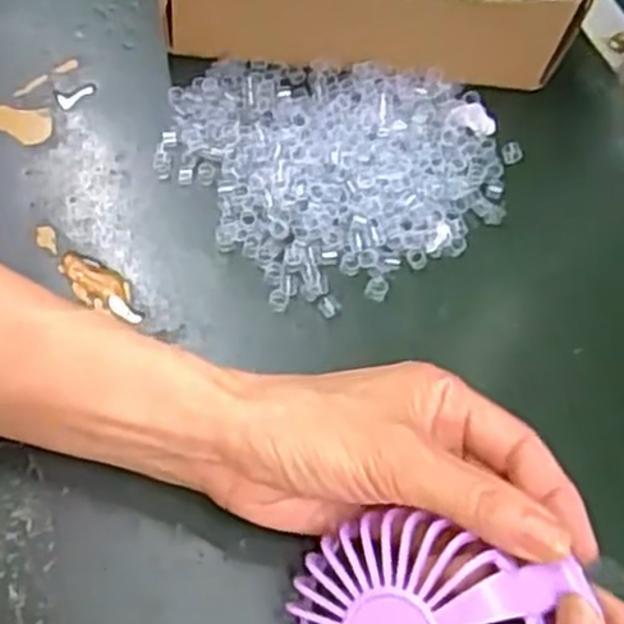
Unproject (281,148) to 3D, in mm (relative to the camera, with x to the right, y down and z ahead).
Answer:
(-15, -80, 430)

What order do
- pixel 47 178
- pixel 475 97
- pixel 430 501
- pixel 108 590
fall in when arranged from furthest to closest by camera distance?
pixel 475 97 → pixel 47 178 → pixel 108 590 → pixel 430 501

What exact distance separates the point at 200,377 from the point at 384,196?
0.150 meters

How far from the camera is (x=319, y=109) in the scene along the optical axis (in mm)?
441

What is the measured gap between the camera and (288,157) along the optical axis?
1.402 feet

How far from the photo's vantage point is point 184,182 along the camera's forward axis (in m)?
0.429

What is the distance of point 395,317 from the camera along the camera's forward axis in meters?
0.415

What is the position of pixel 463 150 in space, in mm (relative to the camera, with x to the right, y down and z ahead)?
(74, -81, 446)

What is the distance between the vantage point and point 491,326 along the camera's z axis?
16.42 inches

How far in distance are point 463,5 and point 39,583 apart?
0.315 m

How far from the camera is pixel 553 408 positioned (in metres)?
0.404

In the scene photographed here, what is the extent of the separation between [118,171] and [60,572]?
0.187 meters

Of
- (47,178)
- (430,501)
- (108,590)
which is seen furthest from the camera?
(47,178)

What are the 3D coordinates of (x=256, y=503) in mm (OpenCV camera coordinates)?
(-21, 68, 327)

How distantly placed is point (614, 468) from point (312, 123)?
0.674ft

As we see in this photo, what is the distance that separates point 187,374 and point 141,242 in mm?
115

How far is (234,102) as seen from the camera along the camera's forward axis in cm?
44.6

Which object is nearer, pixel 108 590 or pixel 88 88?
pixel 108 590

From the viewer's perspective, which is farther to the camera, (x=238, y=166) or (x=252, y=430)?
(x=238, y=166)

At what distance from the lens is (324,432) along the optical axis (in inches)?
12.10

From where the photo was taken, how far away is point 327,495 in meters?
0.314

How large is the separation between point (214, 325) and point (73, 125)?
131 millimetres

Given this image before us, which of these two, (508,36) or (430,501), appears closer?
(430,501)
